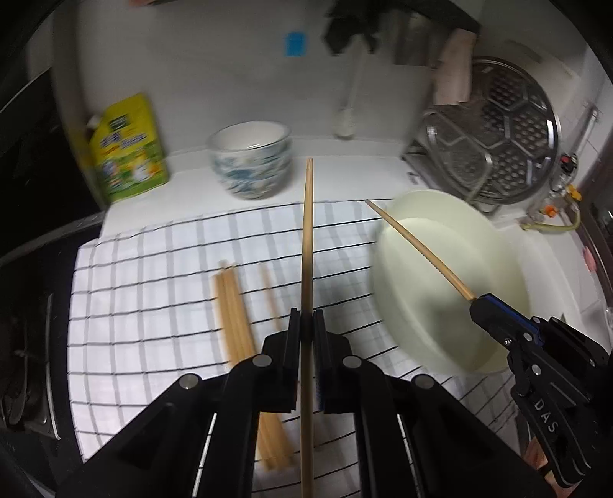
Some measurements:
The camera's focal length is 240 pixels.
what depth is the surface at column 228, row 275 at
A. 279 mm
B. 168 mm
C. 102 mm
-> A.
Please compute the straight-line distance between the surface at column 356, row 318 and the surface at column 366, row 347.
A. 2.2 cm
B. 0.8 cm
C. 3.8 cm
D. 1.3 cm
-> C.
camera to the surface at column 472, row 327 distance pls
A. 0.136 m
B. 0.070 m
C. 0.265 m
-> C.
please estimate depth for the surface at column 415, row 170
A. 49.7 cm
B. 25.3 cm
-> A.
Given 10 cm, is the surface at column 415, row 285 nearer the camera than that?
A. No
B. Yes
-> A.
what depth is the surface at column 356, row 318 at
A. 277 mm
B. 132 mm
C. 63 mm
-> A.
